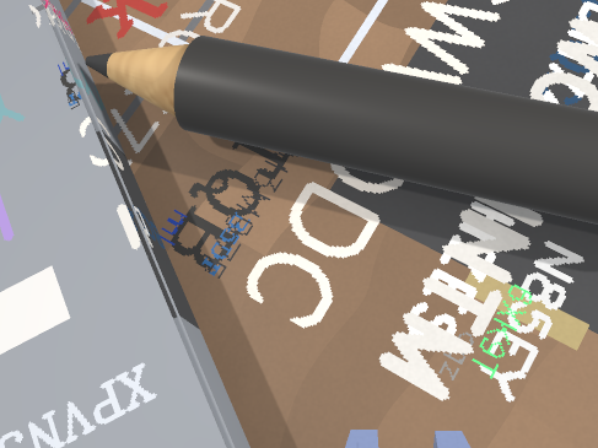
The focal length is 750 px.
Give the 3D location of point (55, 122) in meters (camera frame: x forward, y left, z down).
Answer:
(0.145, 0.047, -0.020)

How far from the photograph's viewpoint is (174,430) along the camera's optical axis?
0.399 feet

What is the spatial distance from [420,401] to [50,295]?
6.7 centimetres

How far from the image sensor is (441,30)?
0.500 ft

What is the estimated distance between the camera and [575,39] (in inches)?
5.77

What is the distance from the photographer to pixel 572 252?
0.435 ft

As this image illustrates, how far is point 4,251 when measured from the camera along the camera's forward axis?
0.452ft

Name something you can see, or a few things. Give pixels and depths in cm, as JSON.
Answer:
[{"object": "marker", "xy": [437, 134], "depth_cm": 12.5}]

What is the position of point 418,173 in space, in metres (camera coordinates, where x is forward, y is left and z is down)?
(0.130, -0.021, -0.009)

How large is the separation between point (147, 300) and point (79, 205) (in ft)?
0.08

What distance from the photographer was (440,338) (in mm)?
132

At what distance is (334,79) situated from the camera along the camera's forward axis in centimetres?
13.1

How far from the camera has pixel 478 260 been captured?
13.5 cm
